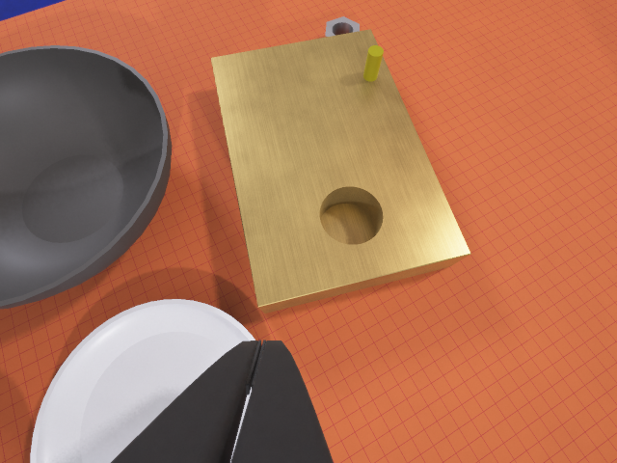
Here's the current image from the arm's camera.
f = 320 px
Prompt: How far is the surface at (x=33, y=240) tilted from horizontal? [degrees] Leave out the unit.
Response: 9

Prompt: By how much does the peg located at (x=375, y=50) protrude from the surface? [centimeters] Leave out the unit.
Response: 2.4

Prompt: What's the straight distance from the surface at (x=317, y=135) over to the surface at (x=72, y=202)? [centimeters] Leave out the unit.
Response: 20.2

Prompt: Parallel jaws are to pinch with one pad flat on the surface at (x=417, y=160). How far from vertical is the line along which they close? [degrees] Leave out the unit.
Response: 0

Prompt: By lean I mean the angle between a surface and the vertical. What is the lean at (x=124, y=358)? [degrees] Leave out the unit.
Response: 89

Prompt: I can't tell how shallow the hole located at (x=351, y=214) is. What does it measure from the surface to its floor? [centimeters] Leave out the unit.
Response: 2.7

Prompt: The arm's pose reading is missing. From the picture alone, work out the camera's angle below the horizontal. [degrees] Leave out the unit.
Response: 69

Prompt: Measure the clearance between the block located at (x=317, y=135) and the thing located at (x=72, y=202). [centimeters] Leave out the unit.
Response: 3.8

